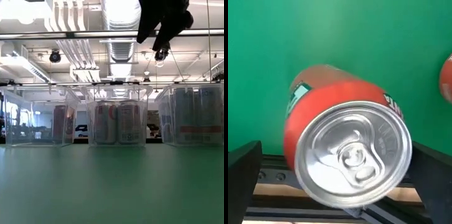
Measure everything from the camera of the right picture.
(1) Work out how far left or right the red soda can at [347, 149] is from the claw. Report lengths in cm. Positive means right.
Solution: 0.5
